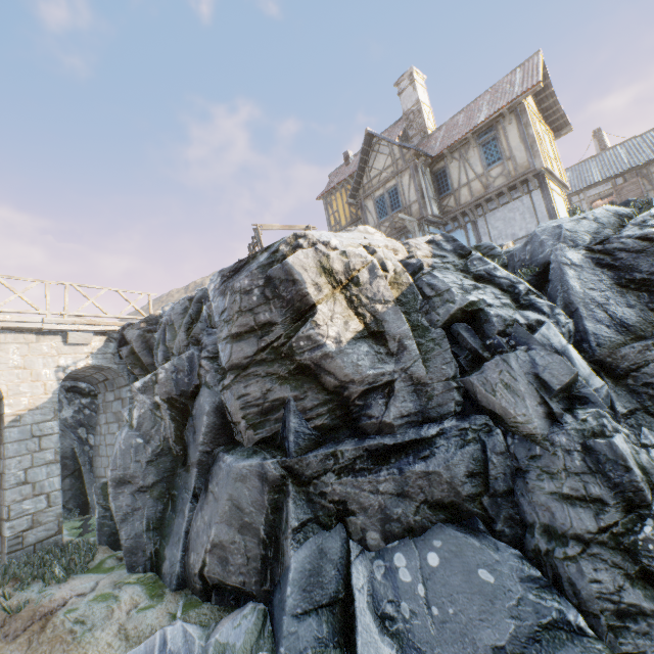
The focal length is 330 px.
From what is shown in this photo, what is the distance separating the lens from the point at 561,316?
263 inches

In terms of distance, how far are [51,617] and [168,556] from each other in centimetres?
202

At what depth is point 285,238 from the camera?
7.24 meters

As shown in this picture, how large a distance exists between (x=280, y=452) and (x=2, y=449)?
7.82m

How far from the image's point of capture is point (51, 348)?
31.4 ft

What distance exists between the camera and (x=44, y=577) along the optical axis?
6949 millimetres

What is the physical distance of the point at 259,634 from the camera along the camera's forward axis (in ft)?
17.1

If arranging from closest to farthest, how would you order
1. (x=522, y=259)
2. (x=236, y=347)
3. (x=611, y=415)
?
(x=611, y=415)
(x=236, y=347)
(x=522, y=259)

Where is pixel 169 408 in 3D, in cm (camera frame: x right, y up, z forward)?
(-387, -199, 802)

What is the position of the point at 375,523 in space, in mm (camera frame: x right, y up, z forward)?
(838, -3398, 5648)

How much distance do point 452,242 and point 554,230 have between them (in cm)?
255

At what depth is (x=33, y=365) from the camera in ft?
30.1

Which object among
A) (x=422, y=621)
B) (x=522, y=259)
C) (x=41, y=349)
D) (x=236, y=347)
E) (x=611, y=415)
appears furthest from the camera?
(x=41, y=349)

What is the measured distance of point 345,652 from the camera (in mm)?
4742

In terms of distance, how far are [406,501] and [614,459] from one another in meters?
3.13

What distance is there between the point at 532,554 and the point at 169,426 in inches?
298

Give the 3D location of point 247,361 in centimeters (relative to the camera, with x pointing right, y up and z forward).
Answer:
(-168, -72, 692)

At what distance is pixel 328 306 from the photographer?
21.6 feet

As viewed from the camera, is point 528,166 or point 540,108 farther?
point 540,108

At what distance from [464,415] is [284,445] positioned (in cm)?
346

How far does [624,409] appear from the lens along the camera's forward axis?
5.70 meters

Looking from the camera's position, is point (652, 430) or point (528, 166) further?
point (528, 166)

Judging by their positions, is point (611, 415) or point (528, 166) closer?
point (611, 415)
